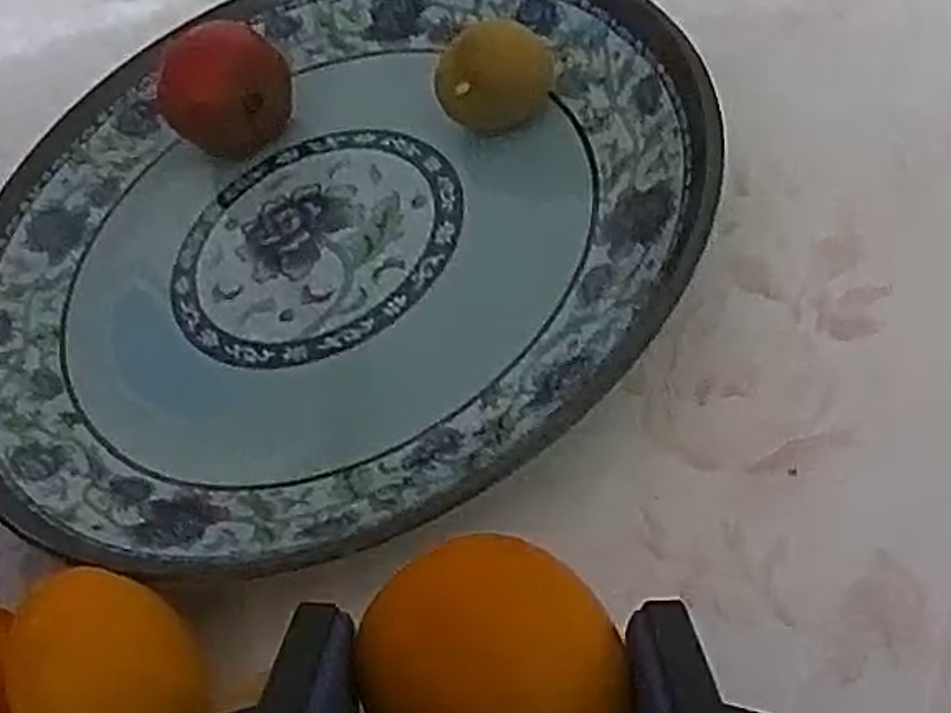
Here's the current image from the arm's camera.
If the image were flipped vertically, which would be further left, the red apple or the small yellow-green fruit seen at (492, 71)? the red apple
From the camera, which is not to the left of the other, the red apple or the small yellow-green fruit seen at (492, 71)? the small yellow-green fruit
